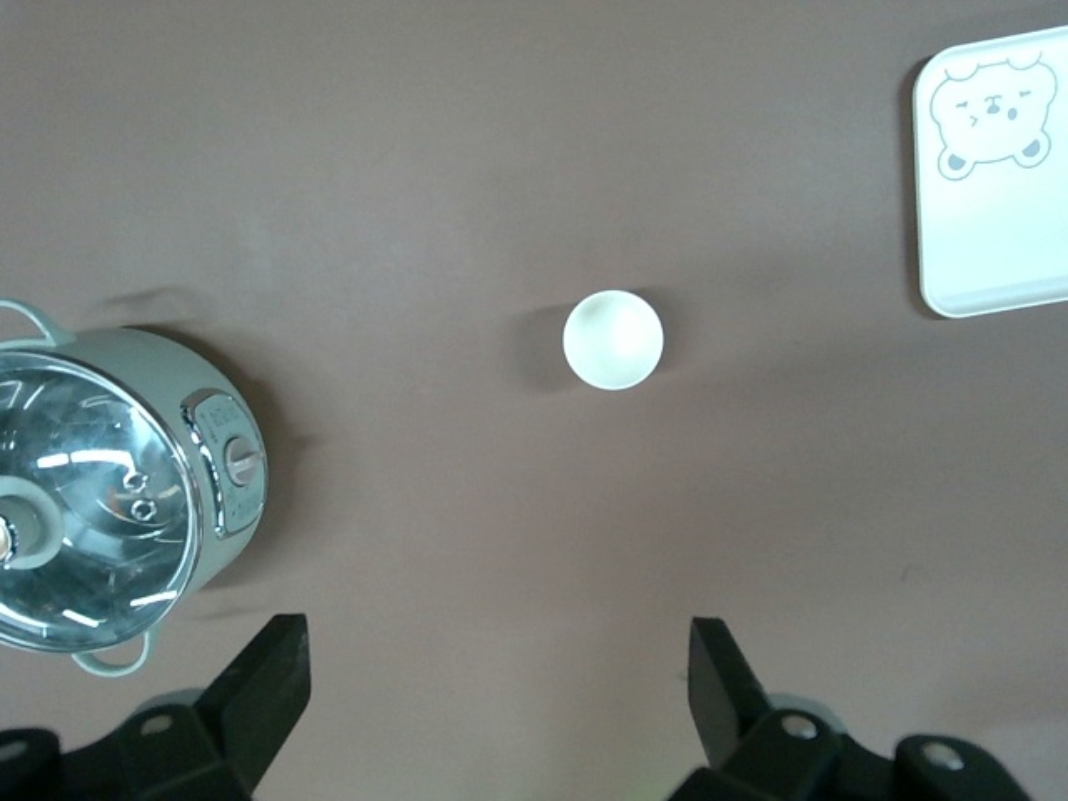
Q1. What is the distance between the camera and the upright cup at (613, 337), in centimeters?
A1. approx. 52.2 cm

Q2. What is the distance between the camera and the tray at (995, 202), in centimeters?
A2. approx. 55.3 cm

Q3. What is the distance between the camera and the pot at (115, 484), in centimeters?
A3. approx. 53.3 cm

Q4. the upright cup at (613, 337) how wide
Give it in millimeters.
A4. approx. 77 mm

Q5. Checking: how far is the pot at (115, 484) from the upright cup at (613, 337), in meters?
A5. approx. 0.429 m

